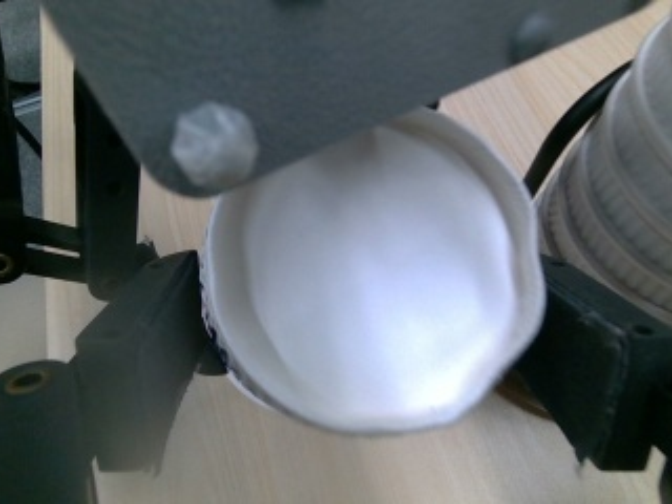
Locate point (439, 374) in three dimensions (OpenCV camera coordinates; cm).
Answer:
(1.7, 2.0, 7.5)

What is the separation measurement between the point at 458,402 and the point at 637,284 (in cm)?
8.7

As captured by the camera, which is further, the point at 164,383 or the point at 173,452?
the point at 173,452

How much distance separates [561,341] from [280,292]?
4.9 cm

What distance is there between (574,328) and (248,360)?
0.05 metres

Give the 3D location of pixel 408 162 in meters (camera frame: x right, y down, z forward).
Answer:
(0.012, -0.015, 0.077)

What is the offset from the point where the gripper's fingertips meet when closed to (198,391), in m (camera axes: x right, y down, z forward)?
(-0.073, 0.066, 0.118)

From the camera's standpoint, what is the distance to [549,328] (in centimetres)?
8.4

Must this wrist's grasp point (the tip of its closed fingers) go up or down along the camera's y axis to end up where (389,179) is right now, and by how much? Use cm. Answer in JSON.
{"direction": "up", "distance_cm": 1.8}

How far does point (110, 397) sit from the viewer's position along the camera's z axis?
0.07m

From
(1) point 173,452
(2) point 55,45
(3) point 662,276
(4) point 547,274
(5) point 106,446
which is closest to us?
(5) point 106,446

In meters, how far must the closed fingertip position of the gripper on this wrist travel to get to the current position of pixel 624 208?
0.08

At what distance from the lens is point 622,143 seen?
11.9 cm

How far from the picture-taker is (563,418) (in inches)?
3.20

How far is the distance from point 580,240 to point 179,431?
0.642 ft

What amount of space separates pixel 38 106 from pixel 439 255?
1393 mm

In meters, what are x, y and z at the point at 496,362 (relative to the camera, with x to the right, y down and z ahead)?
(0.026, 0.018, 0.076)

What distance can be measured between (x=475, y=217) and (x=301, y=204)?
29mm

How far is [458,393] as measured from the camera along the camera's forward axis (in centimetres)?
7.4

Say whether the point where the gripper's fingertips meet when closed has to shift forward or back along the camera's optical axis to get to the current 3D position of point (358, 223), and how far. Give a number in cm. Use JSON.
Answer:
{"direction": "back", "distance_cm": 3.6}

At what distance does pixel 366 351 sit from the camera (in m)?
0.07

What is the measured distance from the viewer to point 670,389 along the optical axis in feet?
0.23

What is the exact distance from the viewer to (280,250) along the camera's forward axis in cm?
7.6

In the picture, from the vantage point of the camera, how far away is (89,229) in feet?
0.30

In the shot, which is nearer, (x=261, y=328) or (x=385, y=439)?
(x=261, y=328)

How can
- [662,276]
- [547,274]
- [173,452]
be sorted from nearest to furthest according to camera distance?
[547,274]
[662,276]
[173,452]
